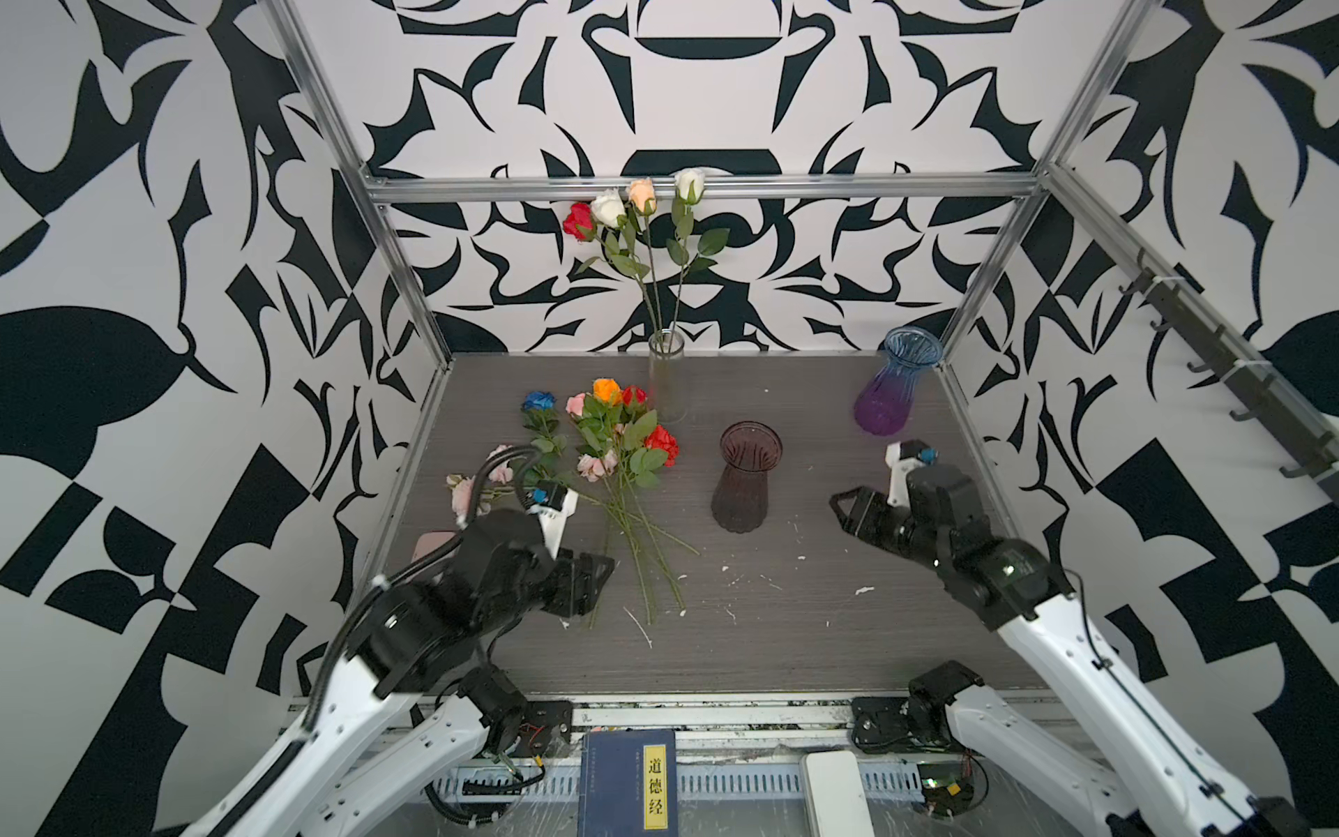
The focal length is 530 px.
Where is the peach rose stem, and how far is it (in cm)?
(642, 194), 88.5 cm
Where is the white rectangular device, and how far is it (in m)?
(835, 791), 0.664 m
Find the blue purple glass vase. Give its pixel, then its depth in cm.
(885, 404), 105.0 cm
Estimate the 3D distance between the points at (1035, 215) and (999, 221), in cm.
6.2
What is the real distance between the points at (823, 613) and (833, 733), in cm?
16.9
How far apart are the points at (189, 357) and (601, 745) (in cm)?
71.1
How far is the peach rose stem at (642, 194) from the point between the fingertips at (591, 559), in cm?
59.2
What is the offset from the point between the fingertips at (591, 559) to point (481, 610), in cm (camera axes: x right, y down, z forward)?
-7.6, -0.6, -19.0
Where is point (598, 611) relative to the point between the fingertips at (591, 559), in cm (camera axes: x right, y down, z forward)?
-1.4, 13.2, 16.9
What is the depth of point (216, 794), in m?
0.413
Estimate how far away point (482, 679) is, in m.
0.673
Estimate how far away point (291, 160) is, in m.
0.806
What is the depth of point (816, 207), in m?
1.017
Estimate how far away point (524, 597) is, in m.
0.551
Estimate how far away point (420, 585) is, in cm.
48.4
